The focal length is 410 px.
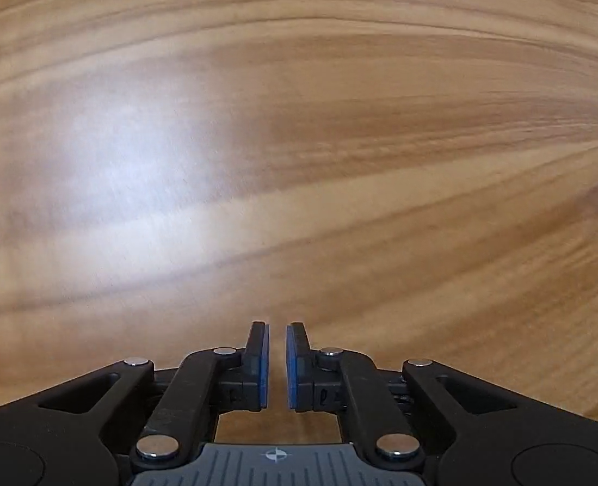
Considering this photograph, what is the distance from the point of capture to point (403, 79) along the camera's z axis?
0.222m

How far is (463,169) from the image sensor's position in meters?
0.218

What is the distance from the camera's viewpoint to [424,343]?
0.615 feet

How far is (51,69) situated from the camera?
17.6 cm

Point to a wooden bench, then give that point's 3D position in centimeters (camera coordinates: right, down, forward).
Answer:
(215, 62), at (-4.3, -9.5, 19.6)

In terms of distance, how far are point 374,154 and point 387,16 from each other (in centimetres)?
10.9

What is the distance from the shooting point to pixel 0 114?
167 millimetres

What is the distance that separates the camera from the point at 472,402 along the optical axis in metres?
0.077

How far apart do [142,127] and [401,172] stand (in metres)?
0.133

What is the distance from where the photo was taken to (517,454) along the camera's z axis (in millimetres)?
52

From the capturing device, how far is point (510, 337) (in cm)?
20.0

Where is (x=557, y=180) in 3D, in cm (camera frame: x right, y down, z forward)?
(18.0, -4.2, 23.8)

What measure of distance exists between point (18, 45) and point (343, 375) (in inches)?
9.76

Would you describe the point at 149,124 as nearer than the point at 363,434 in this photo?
No

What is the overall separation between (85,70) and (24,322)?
132 mm

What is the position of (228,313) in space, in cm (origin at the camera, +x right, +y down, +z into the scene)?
(-3.0, 3.0, 17.1)

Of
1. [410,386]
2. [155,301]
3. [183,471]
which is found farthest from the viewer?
[155,301]

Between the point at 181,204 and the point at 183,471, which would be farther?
the point at 181,204
